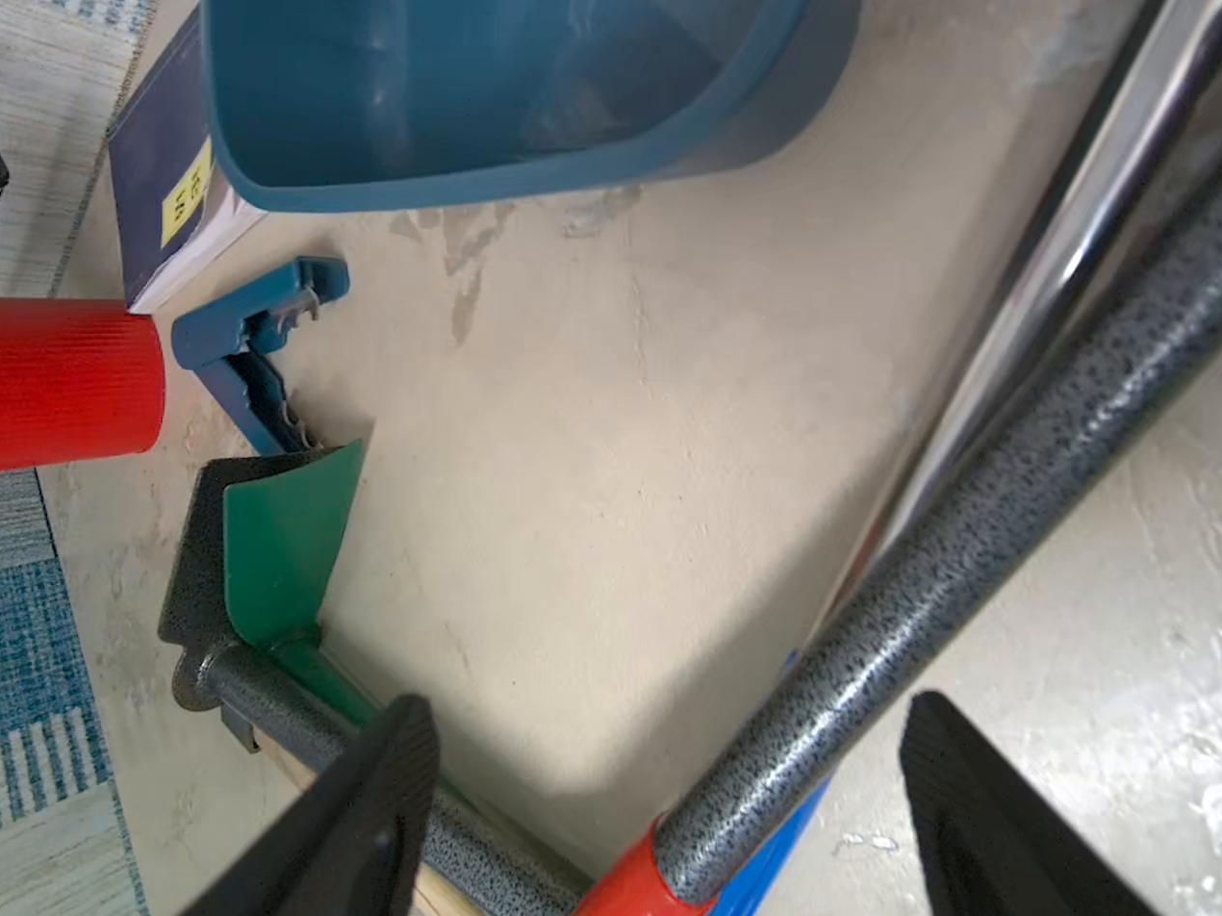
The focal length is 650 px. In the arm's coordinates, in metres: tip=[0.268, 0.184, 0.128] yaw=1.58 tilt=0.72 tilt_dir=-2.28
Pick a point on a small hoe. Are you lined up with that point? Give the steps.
Small hoe: at (1055, 441)
Spot straight below the gripper: (846, 586)
Gap right in the image ≈ 0.043 m
Gap up in the image ≈ 0.037 m
Image right, in the arm's axes = (cos(yaw), sin(yaw)) = (cos(1.58), sin(1.58)) = (-0.009, 1.000)
Image up, in the arm's axes = (-sin(yaw), cos(yaw)) = (-1.000, -0.009)
Move = gap right × image right + gap up × image up = 0.043 × (-0.009, 1.000) + 0.037 × (-1.000, -0.009) = (-0.037, 0.043) m
Target = tip + move = (0.268, 0.184) + (-0.037, 0.043) = (0.231, 0.227) m
Distance to move = √((-0.037)² + 0.043²) = 0.057 m
Lined up (within 0.02 m)? 0.057 ≥ 0.02, so no
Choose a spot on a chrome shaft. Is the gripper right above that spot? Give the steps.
Chrome shaft: at (1135, 128)
Spot straight below the gripper: (846, 586)
Gap right in the image ≈ 0.057 m
Gap up in the image ≈ 0.101 m
Image right, in the arm's axes = (cos(yaw), sin(yaw)) = (cos(1.58), sin(1.58)) = (-0.009, 1.000)
Image up, in the arm's axes = (-sin(yaw), cos(yaw)) = (-1.000, -0.009)
Move = gap right × image right + gap up × image up = 0.057 × (-0.009, 1.000) + 0.101 × (-1.000, -0.009) = (-0.102, 0.056) m
Target = tip + move = (0.268, 0.184) + (-0.102, 0.056) = (0.166, 0.240) m
Distance to move = √((-0.102)² + 0.056²) = 0.116 m
Lined up (within 0.02 m)? 0.116 ≥ 0.02, so no
